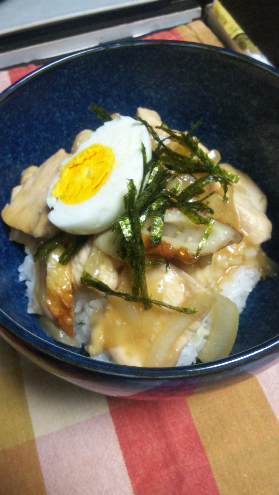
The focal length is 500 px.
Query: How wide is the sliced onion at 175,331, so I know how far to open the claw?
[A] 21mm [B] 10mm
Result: B
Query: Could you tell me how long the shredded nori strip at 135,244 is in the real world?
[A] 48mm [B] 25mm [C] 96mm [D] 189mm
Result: A
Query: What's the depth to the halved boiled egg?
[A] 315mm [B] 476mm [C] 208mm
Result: C
